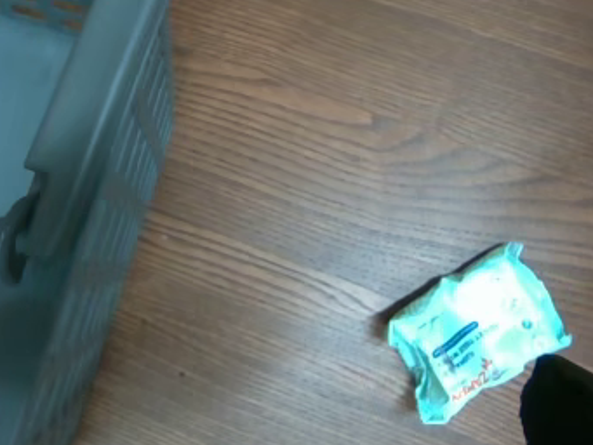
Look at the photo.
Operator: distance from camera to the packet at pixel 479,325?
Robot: Close to 14.4 inches.
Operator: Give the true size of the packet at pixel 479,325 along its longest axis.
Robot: It measures roughly 4.1 inches.
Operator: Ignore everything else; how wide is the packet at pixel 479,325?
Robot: Approximately 2.9 inches.
